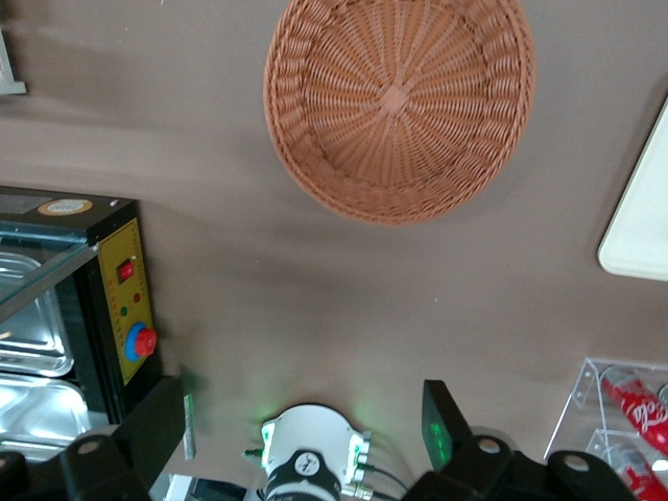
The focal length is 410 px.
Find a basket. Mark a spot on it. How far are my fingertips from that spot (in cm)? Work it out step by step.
Where the fingertips would meet: at (306, 385), depth ≈ 16.3 cm
Basket: at (398, 99), depth ≈ 48.0 cm
Forward = object depth − fingertip depth = 48.0 − 16.3 = 31.7 cm
Right of the fingertips ≈ 8.5 cm
Down from the fingertips ≈ -23.8 cm
Straight-line distance = √(forward² + right² + down²) = √(31.7² + 8.5² + (-23.8)²) = 40.5 cm
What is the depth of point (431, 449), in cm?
13.4
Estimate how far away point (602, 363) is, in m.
0.63
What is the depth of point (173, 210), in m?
0.57
